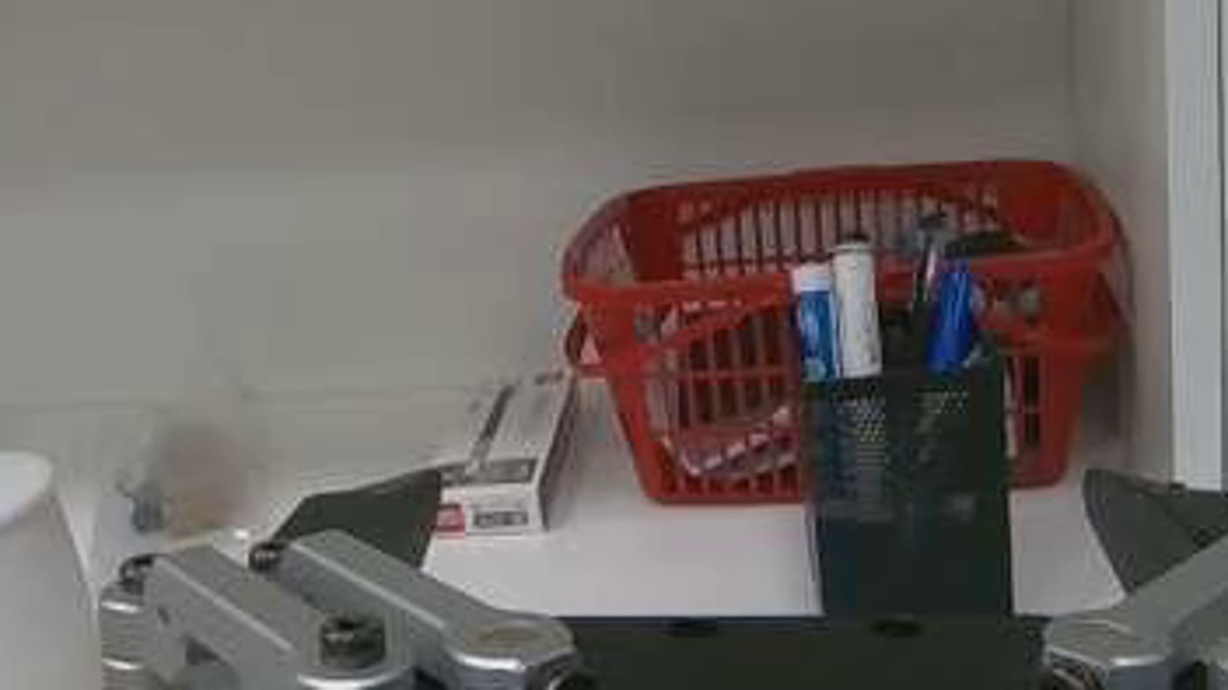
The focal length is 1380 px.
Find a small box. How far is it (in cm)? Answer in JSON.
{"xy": [505, 460], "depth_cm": 65.8}
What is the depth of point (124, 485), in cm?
69.3
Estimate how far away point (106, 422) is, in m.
0.819
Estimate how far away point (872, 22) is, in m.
0.732
